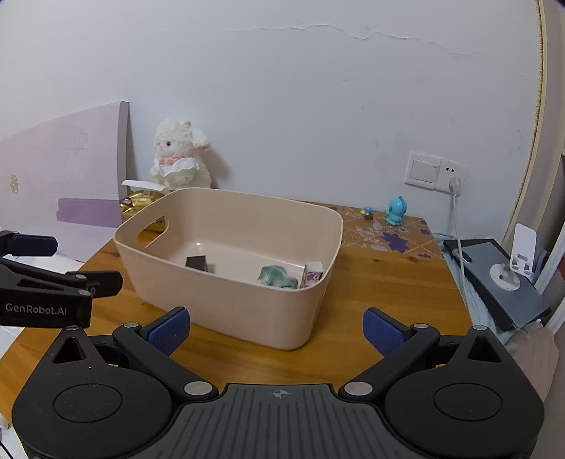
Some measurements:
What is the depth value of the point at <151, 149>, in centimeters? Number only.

71

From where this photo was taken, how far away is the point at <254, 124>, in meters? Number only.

0.64

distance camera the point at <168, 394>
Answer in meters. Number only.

0.05

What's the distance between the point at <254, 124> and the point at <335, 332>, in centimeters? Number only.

51

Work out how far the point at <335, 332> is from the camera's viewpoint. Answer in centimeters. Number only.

34

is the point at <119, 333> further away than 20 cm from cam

no

